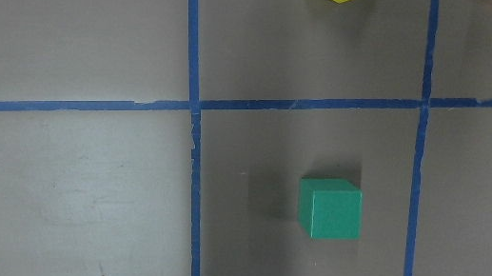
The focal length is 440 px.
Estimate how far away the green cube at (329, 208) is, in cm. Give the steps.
Physical span ≈ 6.2 cm
Edges: (299, 208), (361, 208)
Span in pixels = 361 - 299 = 62 px
Distance = focal length · physical span / span in pixels = 440 · 6.2 / 62 = 44.0 cm
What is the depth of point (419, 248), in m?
0.493
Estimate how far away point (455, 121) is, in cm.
46.6
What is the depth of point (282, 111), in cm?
46.1
